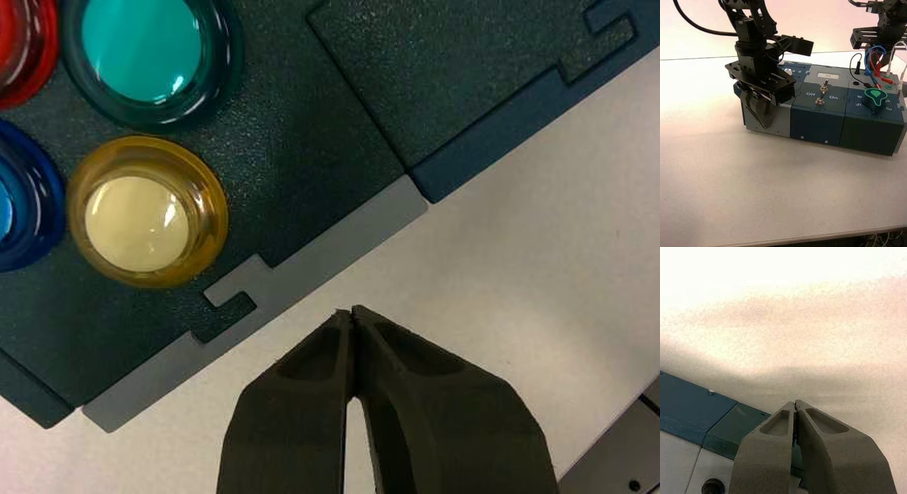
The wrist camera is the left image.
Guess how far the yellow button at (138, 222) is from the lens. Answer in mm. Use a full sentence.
The yellow button at (138, 222) lies at roughly 87 millimeters from the camera.
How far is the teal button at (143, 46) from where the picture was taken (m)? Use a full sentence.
The teal button at (143, 46) lies at roughly 0.077 meters from the camera.
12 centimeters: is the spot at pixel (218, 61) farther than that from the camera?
No.
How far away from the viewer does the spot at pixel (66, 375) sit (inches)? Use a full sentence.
The distance between the lens and the spot at pixel (66, 375) is 4.2 inches.
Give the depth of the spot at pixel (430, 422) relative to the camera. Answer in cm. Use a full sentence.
The estimated depth of the spot at pixel (430, 422) from the camera is 7.2 centimeters.
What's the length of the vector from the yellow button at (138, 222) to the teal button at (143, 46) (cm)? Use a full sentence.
The distance separating the yellow button at (138, 222) and the teal button at (143, 46) is roughly 3.2 centimeters.
